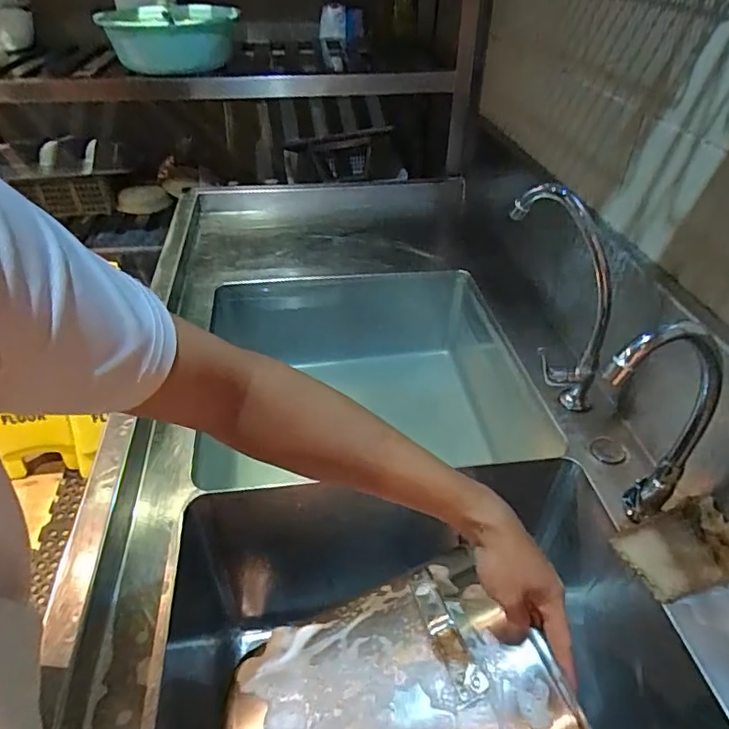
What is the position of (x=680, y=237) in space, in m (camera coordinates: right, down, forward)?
(0.403, -0.162, 0.690)

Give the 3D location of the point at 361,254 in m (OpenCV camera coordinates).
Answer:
(-0.007, -0.251, 1.225)

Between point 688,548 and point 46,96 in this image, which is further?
point 46,96

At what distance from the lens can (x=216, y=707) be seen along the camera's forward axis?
2.649 ft

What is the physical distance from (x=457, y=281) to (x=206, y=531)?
2.240 feet

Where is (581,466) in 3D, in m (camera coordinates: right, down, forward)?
(0.290, 0.136, 0.719)

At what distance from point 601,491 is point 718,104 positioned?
0.475 m

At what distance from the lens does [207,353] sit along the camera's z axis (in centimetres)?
36.2

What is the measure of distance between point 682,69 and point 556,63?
0.443 metres

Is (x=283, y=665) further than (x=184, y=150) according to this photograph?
No

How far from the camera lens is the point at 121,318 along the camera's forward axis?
29.2 cm

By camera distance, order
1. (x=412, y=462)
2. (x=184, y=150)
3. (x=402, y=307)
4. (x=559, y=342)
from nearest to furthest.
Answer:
(x=412, y=462)
(x=559, y=342)
(x=402, y=307)
(x=184, y=150)

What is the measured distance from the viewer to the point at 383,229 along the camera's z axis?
128.3 centimetres

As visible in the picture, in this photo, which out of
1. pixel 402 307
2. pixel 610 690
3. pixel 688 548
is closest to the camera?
pixel 688 548

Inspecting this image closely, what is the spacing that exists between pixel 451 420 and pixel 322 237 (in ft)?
1.797

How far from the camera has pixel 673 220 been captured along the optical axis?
703 mm

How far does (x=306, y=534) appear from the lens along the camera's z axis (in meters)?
0.796

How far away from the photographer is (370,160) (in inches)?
66.35

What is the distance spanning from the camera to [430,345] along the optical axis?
1084mm

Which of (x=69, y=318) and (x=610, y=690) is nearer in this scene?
(x=69, y=318)

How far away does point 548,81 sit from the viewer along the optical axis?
1066 millimetres

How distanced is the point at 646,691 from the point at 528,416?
1.550 ft

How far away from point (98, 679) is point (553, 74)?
3.866 feet
